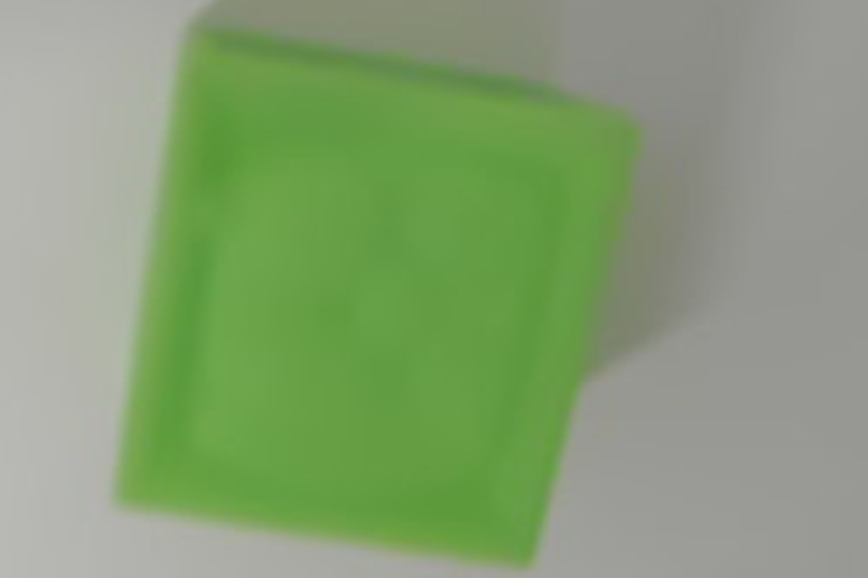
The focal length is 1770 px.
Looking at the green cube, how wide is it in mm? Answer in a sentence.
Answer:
That'd be about 52mm.
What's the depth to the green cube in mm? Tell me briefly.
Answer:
Looks like 207mm.
